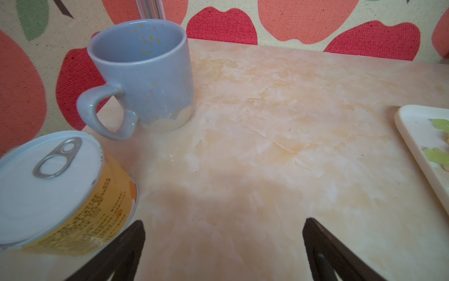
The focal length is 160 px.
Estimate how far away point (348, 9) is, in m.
0.31
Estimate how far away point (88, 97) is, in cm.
12.1
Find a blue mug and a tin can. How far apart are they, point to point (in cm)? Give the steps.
Blue mug: at (139, 55), depth ≈ 19.4 cm
Tin can: at (69, 190), depth ≈ 10.0 cm
Difference in the image plane ≈ 12.7 cm
Depth difference = 19.4 - 10.0 = 9.4 cm
Distance = √(difference in the image plane² + depth difference²) = √(12.7² + 9.4²) = 15.8 cm
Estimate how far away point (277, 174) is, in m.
0.17
